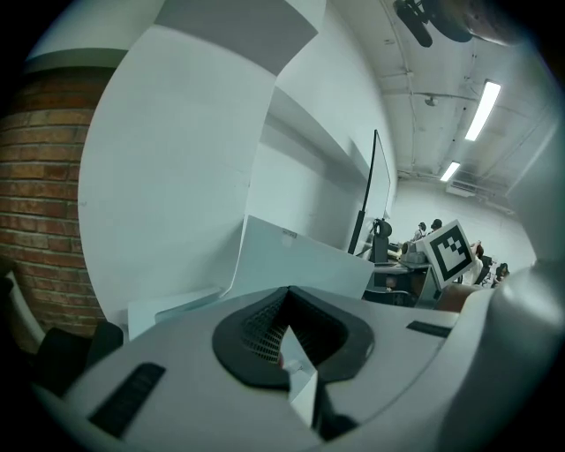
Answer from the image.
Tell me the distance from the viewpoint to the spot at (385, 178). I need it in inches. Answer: Its depth is about 46.2 inches.
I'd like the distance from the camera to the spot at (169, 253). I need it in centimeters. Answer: Depth: 25.2 centimeters.
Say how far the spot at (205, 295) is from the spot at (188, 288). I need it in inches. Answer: Just about 2.0 inches.
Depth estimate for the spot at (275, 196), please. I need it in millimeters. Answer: Close to 668 millimeters.
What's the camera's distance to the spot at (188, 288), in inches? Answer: Around 11.6 inches.
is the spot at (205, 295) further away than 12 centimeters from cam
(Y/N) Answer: Y
